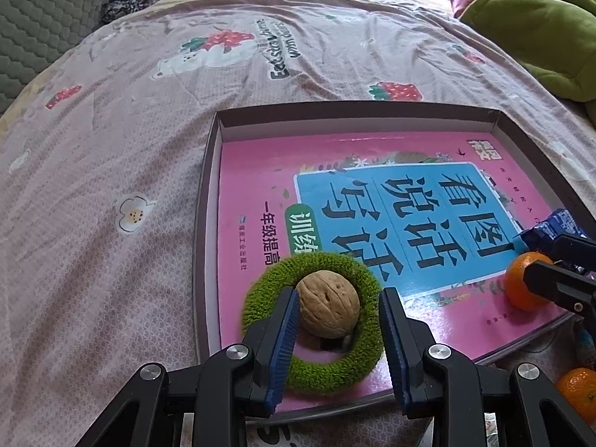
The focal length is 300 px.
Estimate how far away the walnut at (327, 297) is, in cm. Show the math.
Physical size ≈ 3.4 cm
Opposite edges: (324, 270), (333, 339)
Size in pixels = √((333 - 324)² + (339 - 270)²) = 70 px
Depth = focal length × physical size / size in pixels = 300 × 3.4 / 70 = 14.6 cm
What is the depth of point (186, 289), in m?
0.154
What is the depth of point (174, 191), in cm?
19.4
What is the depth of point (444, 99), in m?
0.344
